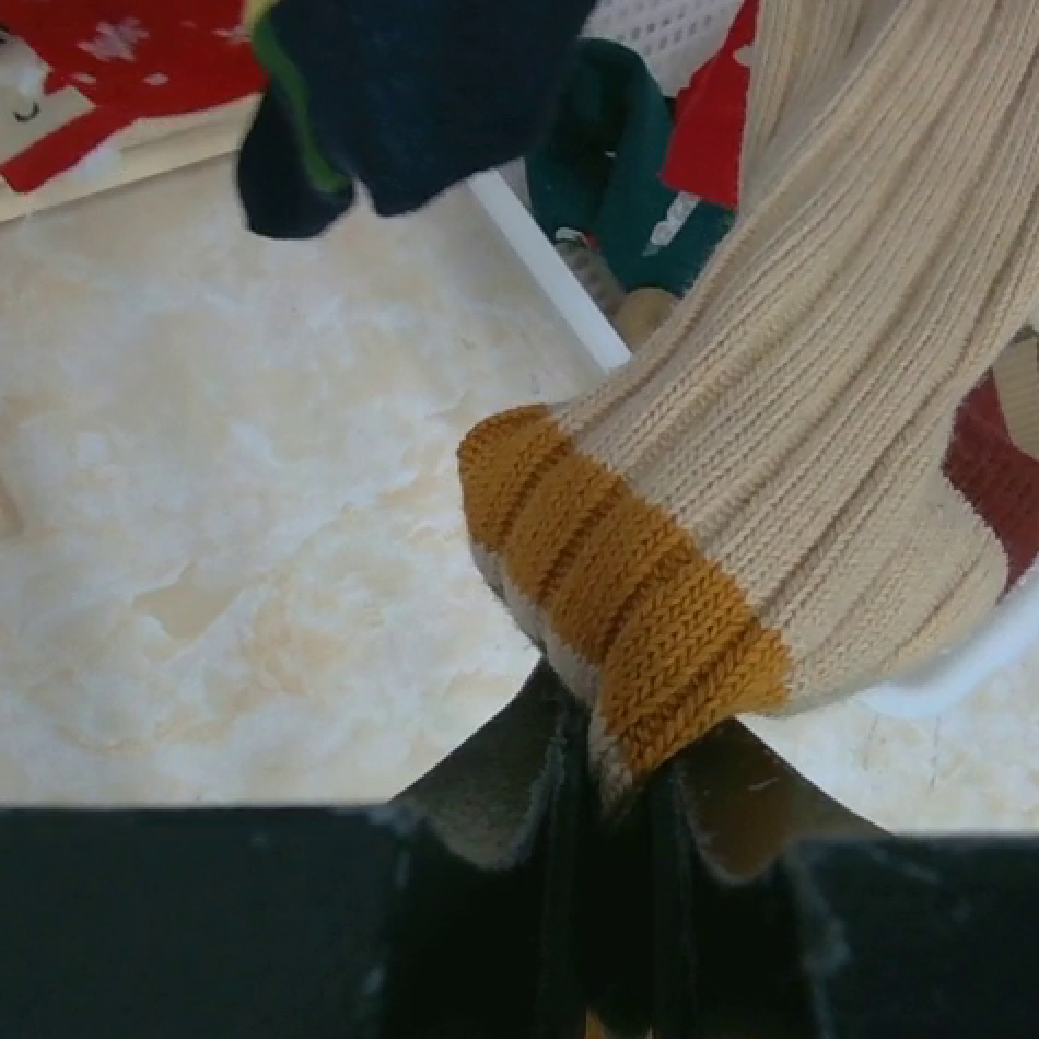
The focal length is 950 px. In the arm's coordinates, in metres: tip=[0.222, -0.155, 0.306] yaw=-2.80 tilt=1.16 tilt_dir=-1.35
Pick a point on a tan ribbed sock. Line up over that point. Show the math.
Tan ribbed sock: at (858, 372)
Going straight down, the gripper lands at: (618, 647)
Gap right in the image ~ 0.012 m
Gap up in the image ~ 0.023 m
Image right, in the arm's axes = (cos(yaw), sin(yaw)) = (cos(-2.80), sin(-2.80)) = (-0.942, -0.335)
Image up, in the arm's axes = (-sin(yaw), cos(yaw)) = (0.335, -0.942)
Move = gap right * image right + gap up * image up = 0.012 * (-0.942, -0.335) + 0.023 * (0.335, -0.942) = (-0.004, -0.026) m
Goal = tip + move = (0.222, -0.155) + (-0.004, -0.026) = (0.218, -0.181) m
Length of the move = sqrt((-0.004)**2 + (-0.026)**2) = 0.026 m
Lined up to begin with (within 0.02 m)? 0.026 >= 0.02, so no
